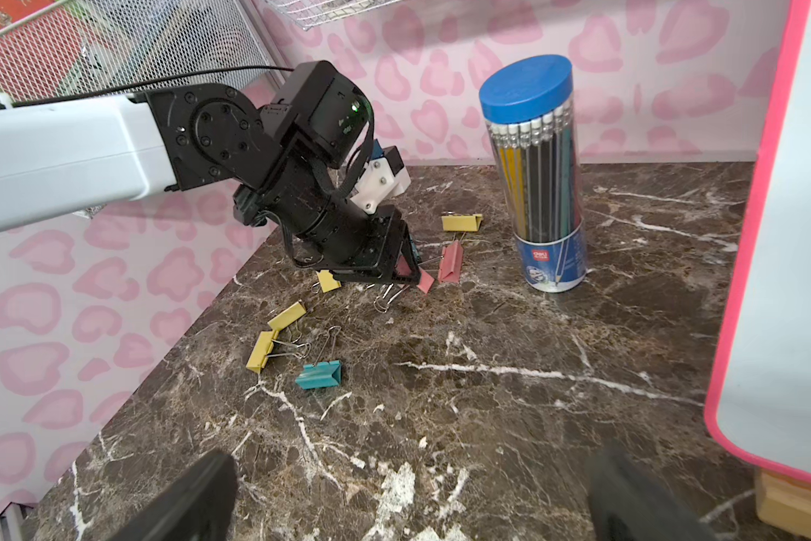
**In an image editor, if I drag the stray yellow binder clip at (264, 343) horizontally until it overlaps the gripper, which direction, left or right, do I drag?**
right

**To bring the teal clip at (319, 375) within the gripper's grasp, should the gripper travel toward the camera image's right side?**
no

